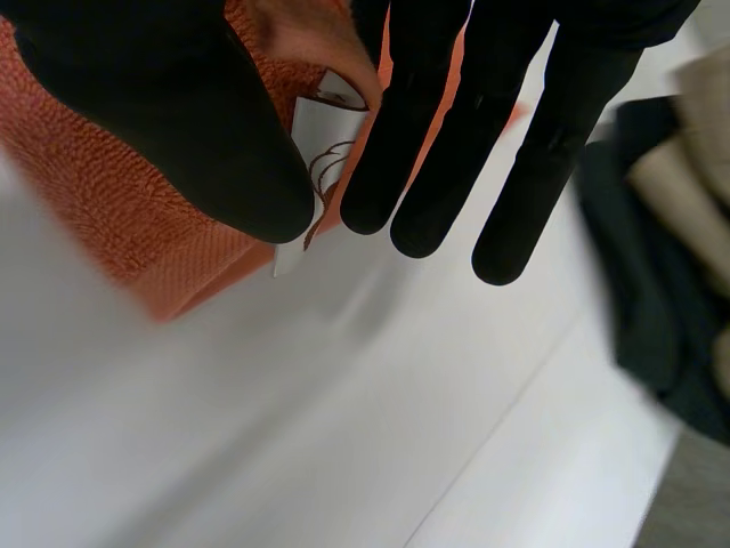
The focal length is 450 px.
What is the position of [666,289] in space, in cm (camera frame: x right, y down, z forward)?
(19.1, 1.2, 27.8)

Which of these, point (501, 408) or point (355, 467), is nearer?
point (355, 467)

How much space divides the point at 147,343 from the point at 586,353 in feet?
0.828

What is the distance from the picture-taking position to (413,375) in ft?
0.680

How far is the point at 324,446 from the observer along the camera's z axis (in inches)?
6.97

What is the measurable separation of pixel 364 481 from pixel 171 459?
0.252ft

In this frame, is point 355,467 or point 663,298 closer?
point 355,467

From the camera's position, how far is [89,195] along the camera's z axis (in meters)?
0.149

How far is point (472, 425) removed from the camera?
0.220 metres

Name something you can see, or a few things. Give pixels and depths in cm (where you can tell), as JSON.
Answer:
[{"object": "white label", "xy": [323, 127]}, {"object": "towel", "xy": [103, 204], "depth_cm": 15.1}]

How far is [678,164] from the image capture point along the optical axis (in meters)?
0.248

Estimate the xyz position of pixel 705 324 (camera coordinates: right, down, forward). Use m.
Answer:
(0.212, 0.034, 0.274)

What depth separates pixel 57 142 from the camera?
0.146 meters

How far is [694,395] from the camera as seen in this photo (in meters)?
0.275

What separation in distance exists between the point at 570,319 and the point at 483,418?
10.0 centimetres

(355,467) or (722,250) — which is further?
(722,250)

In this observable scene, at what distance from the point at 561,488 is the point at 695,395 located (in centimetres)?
10.9

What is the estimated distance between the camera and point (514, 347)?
0.248 metres
